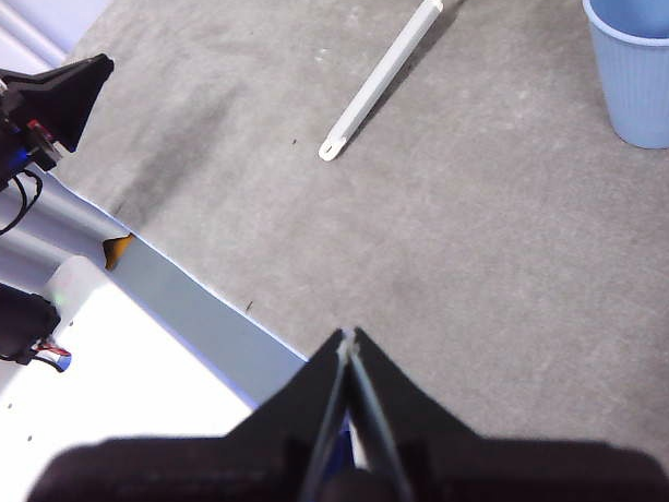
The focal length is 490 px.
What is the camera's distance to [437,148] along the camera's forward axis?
1.255 ft

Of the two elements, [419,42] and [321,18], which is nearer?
[419,42]

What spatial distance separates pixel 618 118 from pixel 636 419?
0.180 m

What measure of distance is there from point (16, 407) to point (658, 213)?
0.549 metres

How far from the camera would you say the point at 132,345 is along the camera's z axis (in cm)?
43.8

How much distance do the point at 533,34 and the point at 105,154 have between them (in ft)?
1.538

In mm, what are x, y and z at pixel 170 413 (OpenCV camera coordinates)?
(-128, 128, 394)

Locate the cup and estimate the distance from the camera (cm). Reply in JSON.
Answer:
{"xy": [644, 63], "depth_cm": 24.3}

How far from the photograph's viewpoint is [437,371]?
0.315 metres

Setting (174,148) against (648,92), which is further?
(174,148)

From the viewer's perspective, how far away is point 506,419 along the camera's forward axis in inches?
11.28

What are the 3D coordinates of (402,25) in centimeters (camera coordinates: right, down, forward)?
(6.3, -20.9, 45.3)

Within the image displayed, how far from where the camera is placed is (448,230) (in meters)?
0.351

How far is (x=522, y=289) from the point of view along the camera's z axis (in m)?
0.312

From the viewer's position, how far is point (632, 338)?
27.3 centimetres

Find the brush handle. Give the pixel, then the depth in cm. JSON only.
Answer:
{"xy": [383, 78], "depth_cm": 41.6}

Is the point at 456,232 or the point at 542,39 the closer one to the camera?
the point at 456,232

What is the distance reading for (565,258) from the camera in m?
0.307

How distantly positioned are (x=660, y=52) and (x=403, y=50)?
0.737 ft
